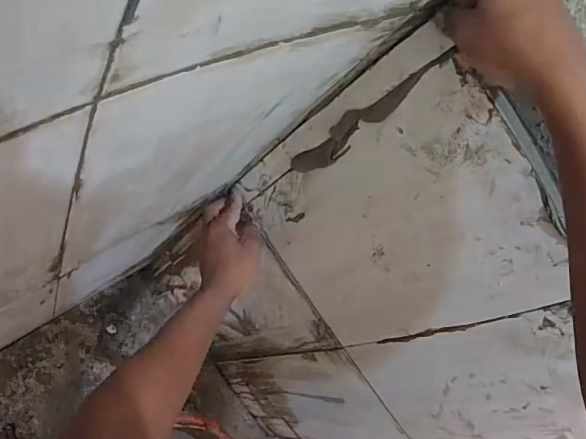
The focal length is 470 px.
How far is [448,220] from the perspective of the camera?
437 millimetres

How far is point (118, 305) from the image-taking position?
106.3 centimetres

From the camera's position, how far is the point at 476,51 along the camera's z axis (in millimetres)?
274

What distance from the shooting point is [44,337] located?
3.109 ft

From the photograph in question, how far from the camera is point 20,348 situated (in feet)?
2.977

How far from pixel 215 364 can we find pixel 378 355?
62.1 cm

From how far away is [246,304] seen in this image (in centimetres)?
84.0

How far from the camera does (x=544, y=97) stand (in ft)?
0.767

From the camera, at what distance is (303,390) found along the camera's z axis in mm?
872

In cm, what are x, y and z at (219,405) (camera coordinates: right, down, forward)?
(-20.2, 49.4, 117.8)

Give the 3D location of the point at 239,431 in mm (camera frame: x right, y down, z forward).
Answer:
(-151, 559, 1154)

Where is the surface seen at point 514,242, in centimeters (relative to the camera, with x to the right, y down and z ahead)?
(19.9, 2.3, 39.4)

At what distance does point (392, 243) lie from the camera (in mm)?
508
